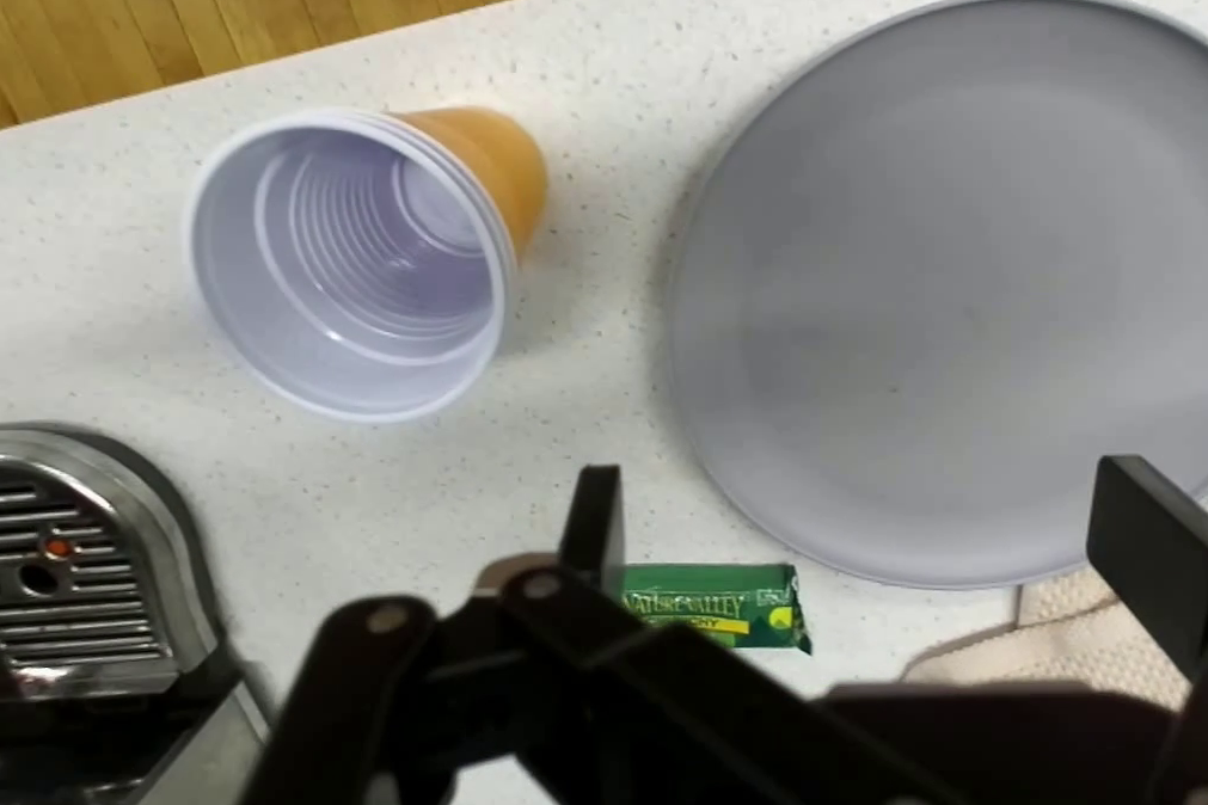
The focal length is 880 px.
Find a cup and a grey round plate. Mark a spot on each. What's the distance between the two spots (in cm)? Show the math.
Cup: pixel (365, 211), depth ≈ 32.2 cm
Grey round plate: pixel (997, 280), depth ≈ 36.7 cm
Gap in the image plane ≈ 24.9 cm
Depth gap = 36.7 - 32.2 = 4.5 cm
Distance = √(gap in the image plane² + depth gap²) = √(24.9² + 4.5²) = 25.3 cm
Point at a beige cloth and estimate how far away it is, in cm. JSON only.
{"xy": [1075, 638], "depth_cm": 43.5}
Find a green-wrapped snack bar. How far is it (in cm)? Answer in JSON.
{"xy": [730, 600], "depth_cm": 43.7}
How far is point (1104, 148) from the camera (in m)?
0.341
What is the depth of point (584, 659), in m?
0.097
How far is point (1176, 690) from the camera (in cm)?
43.5
